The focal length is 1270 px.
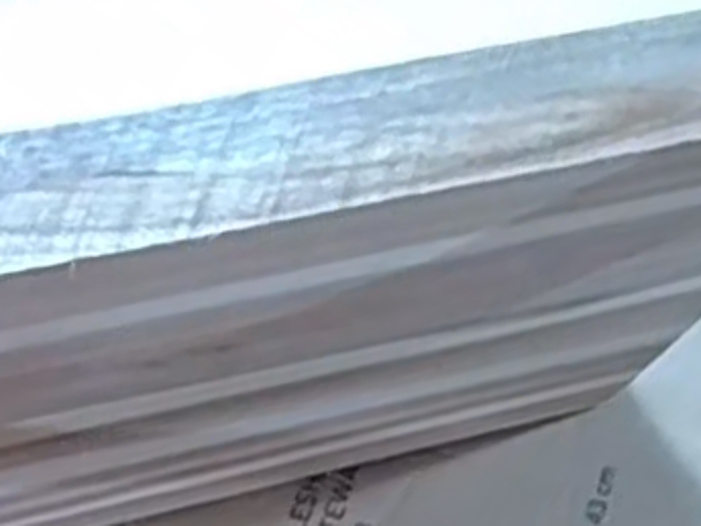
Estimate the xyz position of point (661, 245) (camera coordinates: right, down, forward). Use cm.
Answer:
(10.0, -0.6, 40.1)

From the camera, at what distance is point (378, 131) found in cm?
30.0

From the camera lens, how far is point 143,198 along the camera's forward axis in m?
0.292

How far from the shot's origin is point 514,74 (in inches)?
12.12

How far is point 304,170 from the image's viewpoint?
29.7 cm

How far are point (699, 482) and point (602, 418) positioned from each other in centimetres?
6.5

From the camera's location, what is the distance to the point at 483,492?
26.15 inches

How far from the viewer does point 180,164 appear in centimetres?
29.6

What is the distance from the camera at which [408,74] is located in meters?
0.307

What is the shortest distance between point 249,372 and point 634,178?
157 mm

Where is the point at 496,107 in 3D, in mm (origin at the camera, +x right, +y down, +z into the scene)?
(35, -37, 304)

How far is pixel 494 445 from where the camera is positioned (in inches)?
26.91

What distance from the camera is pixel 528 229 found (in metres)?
0.342

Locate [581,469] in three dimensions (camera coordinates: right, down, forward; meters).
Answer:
(0.124, 0.111, 0.667)
